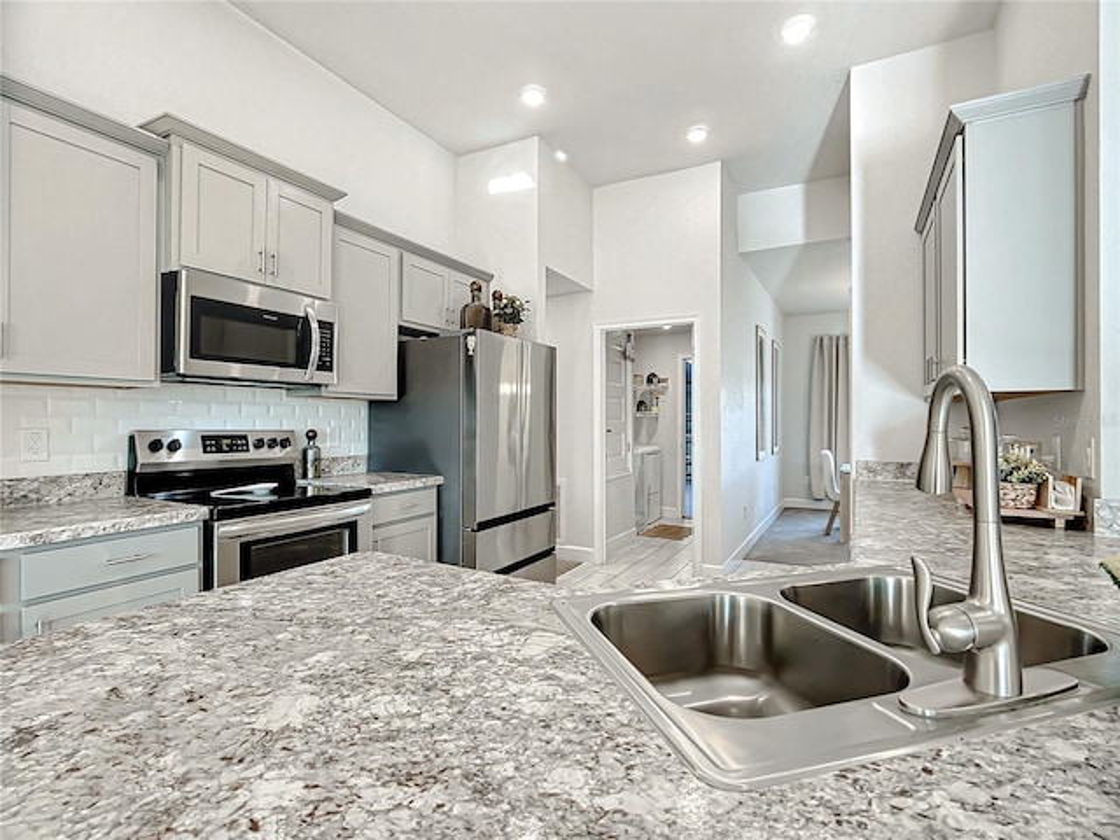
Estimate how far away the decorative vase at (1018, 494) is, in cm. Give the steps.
Endpoints: (998, 496), (1037, 496)
Actual span ~ 12.3 cm
Span in pixels = 1037 - 998 = 39 px
Focal length ~ 590 px
Distance from the camera = focal length * actual span / span in pixels = 590 * 12.3 / 39 = 186.1 cm
